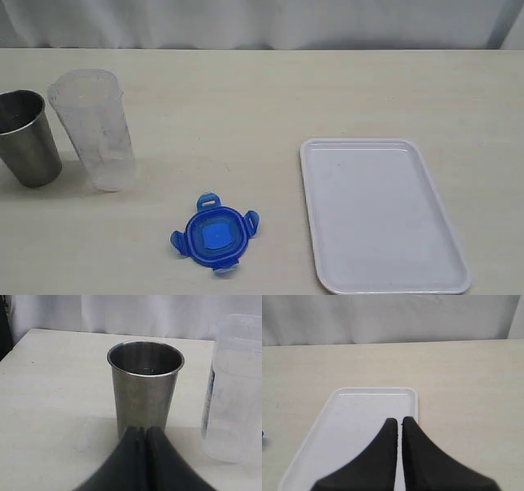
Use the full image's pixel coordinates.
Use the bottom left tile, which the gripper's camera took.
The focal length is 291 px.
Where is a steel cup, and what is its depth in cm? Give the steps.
Position in the image: (144, 388)
Edges: (113, 391), (175, 382)
Size in the image = sqrt((175 - 113)^2 + (391 - 382)^2) = 63 px
Actual size: about 7.3 cm
Distance from the camera = focal length * actual size / size in the image = 291 * 7.3 / 63 = 33.7 cm
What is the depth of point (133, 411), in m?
0.336
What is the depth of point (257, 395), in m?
0.310
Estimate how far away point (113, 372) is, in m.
0.321
